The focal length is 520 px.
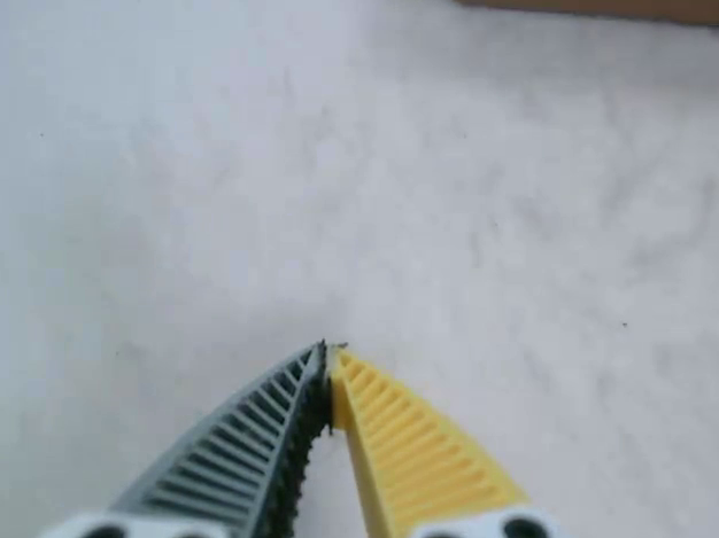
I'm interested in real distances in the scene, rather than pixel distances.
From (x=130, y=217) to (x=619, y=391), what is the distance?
6.53 inches

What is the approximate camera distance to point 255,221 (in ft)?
0.575

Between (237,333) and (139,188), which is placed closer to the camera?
(237,333)

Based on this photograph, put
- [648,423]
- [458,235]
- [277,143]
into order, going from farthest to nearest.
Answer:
[277,143] > [458,235] > [648,423]

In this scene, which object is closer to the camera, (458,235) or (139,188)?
(458,235)

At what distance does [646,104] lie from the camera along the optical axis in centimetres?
16.5

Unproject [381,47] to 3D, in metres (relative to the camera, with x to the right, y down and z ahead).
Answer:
(0.008, -0.080, 0.187)

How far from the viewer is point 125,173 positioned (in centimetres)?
18.9

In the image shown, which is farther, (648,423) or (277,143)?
(277,143)

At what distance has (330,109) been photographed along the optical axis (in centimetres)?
18.3

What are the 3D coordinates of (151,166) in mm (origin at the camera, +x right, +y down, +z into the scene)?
(-75, -37, 188)

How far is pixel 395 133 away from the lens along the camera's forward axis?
176 mm

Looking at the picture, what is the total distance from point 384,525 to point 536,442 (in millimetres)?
75

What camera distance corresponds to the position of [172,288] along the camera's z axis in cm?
17.3

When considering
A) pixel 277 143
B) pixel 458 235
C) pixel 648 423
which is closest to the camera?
pixel 648 423

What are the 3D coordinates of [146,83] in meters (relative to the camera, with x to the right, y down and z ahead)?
(-0.082, -0.071, 0.200)

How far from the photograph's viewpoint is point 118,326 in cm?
17.2

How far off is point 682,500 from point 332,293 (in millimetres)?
109

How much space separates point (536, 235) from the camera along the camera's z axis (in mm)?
159

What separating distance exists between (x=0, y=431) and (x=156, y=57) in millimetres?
145

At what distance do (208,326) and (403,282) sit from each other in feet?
0.211

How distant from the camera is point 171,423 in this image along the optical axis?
6.29 inches

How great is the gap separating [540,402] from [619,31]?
12.5 centimetres
